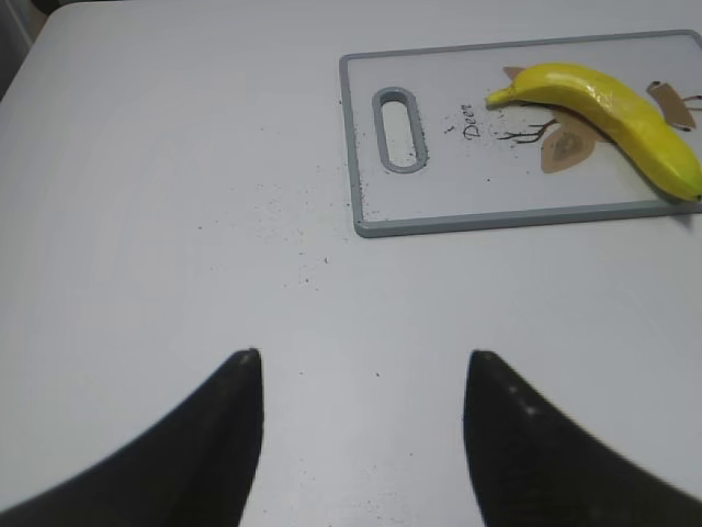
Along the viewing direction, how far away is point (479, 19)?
Around 58.3cm.
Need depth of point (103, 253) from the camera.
I'd estimate 41.6cm.
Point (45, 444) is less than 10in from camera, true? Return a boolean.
false
